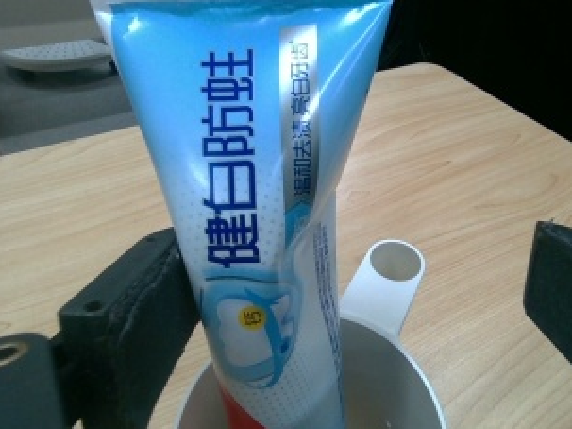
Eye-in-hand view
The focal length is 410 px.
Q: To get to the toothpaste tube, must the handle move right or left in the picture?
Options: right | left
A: left
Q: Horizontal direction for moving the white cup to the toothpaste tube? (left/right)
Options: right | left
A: left
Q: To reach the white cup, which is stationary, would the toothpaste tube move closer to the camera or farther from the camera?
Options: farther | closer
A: farther
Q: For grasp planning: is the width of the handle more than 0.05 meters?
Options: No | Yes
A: No
